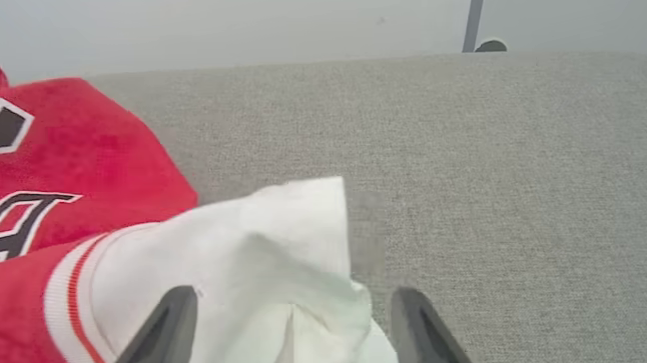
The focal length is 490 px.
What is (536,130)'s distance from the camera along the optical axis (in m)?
0.324

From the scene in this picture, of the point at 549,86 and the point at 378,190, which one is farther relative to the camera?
the point at 549,86

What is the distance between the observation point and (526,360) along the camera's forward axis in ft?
0.665

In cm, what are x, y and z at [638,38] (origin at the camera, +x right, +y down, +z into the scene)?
(40.3, -18.3, 67.4)

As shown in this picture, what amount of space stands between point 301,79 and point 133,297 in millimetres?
267

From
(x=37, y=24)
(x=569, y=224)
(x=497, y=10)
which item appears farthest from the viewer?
(x=497, y=10)

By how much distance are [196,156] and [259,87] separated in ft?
0.312

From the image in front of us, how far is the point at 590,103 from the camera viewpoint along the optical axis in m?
0.354

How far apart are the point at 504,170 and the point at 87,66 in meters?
0.501

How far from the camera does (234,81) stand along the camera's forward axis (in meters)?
0.383

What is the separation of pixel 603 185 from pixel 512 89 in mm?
110

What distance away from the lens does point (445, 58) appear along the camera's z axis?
40.7cm

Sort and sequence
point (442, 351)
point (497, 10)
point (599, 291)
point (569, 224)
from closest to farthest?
point (442, 351), point (599, 291), point (569, 224), point (497, 10)

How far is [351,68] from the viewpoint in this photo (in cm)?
39.3

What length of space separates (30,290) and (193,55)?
48.2 centimetres

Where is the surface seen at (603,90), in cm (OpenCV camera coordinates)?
(19.9, -6.4, 37.2)

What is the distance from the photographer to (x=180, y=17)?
0.562 meters

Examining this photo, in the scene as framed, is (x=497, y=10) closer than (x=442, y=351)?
No

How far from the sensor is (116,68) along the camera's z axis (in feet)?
1.939

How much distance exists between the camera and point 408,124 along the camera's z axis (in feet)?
1.073

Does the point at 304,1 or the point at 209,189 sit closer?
the point at 209,189

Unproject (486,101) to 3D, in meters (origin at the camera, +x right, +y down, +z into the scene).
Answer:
(0.111, -0.054, 0.353)

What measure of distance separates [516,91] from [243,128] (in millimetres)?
194
